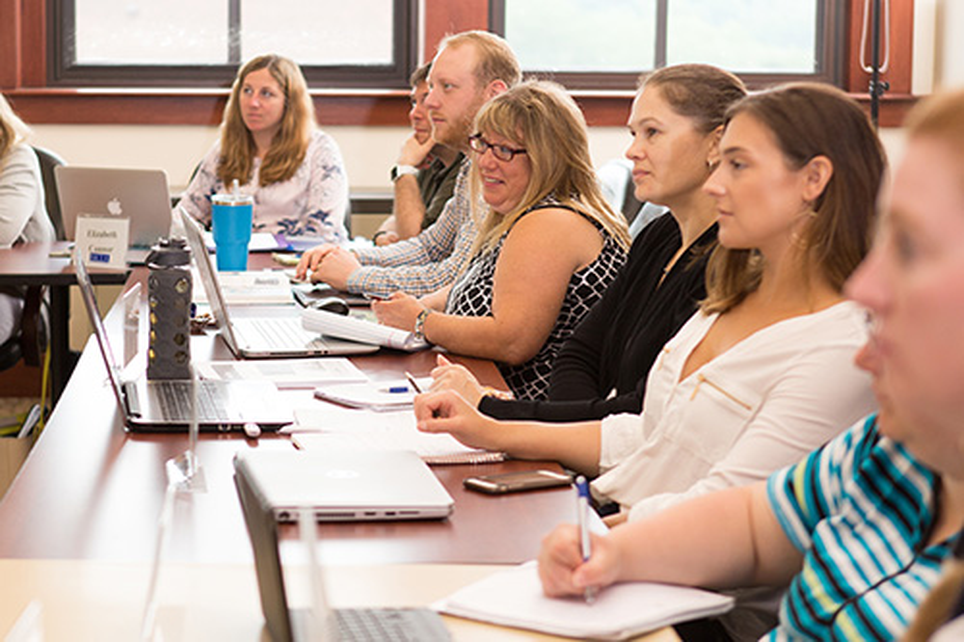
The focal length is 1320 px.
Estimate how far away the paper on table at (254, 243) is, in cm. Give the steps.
Opposite edges: (206, 245), (284, 246)
Actual span: about 22.9 cm
Span in pixels = sqrt((284 - 206)^2 + (246 - 245)^2) = 78 px
Distance = focal length * actual span / span in pixels = 1320 * 22.9 / 78 = 387.5 cm
